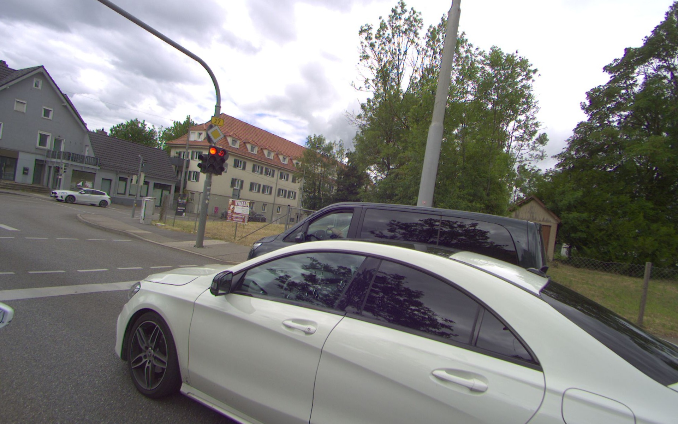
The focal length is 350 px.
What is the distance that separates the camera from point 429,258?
6.43 ft

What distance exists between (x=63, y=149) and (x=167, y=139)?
22.9m

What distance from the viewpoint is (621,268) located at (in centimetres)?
1944

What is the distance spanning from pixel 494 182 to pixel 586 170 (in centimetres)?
1355

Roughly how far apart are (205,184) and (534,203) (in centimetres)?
4118

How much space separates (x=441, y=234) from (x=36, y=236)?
10.9 meters

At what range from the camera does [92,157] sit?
1407 inches

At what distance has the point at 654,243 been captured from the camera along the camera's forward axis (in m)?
18.7

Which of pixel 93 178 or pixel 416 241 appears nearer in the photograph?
pixel 416 241

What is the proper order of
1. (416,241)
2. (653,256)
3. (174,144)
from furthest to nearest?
1. (174,144)
2. (653,256)
3. (416,241)

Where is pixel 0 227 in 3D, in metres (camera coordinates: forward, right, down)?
(10.29, -10.05, 0.17)

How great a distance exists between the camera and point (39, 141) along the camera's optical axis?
3550 centimetres

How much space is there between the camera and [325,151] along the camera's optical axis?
4308 cm

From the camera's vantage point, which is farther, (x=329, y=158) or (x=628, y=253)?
(x=329, y=158)

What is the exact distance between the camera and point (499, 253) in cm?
405

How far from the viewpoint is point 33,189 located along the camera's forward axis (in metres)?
34.2

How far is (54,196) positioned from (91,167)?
4.19 metres

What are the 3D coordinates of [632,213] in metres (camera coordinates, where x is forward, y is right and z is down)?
(19.27, 16.13, -0.39)

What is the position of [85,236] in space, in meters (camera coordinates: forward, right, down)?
(10.95, -8.02, 0.45)

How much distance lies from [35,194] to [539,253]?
4339 centimetres

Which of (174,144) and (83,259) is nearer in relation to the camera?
(83,259)

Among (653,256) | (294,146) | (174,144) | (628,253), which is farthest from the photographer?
(294,146)

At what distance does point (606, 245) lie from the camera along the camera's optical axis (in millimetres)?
19792
